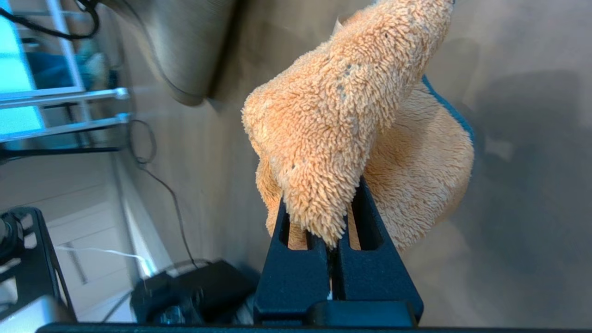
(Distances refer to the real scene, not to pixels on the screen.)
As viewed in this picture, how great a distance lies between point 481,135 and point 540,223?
0.243 ft

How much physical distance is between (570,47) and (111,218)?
2.796 meters

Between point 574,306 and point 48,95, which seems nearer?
point 574,306

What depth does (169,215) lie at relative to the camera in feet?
3.906

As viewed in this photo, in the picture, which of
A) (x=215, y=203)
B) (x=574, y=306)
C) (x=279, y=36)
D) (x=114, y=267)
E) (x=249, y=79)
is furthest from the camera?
(x=114, y=267)

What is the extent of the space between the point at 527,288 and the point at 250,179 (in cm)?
46.0

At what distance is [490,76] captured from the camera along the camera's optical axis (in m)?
0.211

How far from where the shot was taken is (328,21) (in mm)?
317

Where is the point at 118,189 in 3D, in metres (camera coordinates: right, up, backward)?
(-1.381, -0.159, -2.285)

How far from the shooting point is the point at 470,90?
0.225 meters

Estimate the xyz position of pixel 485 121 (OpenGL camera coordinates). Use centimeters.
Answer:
(14.2, 3.5, -22.2)

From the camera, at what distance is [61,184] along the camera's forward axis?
208.6 centimetres

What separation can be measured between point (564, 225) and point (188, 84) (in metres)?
0.494

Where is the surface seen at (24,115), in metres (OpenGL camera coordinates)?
(-1.053, 0.207, -1.138)

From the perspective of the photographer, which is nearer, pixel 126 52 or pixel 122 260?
pixel 126 52

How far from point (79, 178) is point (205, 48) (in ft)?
7.326

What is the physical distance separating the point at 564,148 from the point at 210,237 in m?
0.816

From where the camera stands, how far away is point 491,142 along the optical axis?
22.3cm

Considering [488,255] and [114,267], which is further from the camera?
[114,267]

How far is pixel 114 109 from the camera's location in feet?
4.974

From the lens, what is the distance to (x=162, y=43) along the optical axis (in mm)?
447

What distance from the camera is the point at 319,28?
329 mm

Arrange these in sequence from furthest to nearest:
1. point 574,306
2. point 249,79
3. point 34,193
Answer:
point 34,193
point 249,79
point 574,306
